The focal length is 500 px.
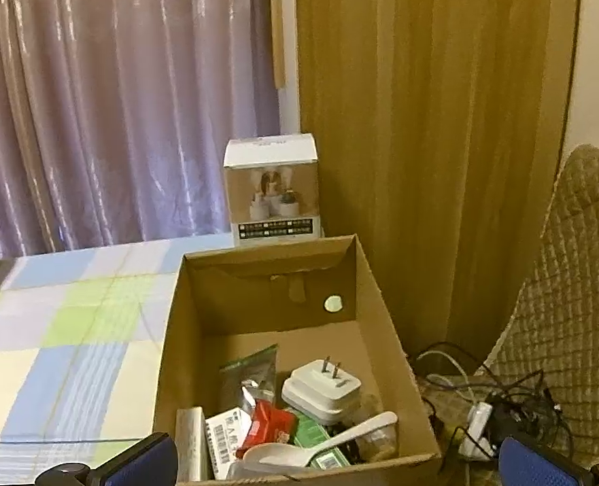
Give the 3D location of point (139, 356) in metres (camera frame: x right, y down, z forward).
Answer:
(-0.213, 0.145, 0.640)

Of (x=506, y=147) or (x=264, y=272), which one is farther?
(x=506, y=147)

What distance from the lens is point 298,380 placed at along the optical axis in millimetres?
470

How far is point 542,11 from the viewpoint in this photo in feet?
2.50

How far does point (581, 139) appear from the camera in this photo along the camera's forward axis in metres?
0.82

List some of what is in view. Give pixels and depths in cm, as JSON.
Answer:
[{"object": "white plug adapter", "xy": [322, 389], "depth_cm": 46.1}, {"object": "white spoon", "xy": [336, 443], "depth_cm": 42.5}, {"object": "red packet", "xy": [271, 426], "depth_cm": 42.7}, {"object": "open cardboard box", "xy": [390, 342], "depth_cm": 46.4}, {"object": "silver pouch", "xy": [251, 375], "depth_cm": 51.7}, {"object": "white carton", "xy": [275, 198], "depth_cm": 72.8}]

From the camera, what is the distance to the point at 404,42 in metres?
0.78

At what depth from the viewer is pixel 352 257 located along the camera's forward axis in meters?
0.62

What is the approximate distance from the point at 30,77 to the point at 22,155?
0.905 ft

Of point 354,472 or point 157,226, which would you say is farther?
point 157,226

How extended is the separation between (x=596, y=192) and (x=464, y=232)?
11.76 inches

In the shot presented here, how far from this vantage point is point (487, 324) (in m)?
1.09

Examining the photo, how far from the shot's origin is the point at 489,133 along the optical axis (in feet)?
2.86

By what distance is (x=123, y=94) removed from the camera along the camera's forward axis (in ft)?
5.24

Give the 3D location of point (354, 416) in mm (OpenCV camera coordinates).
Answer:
(54, 171, 484)

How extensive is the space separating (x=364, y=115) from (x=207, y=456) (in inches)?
24.08

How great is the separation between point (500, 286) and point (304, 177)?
56.1 cm

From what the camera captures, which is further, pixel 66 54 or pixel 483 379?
pixel 66 54
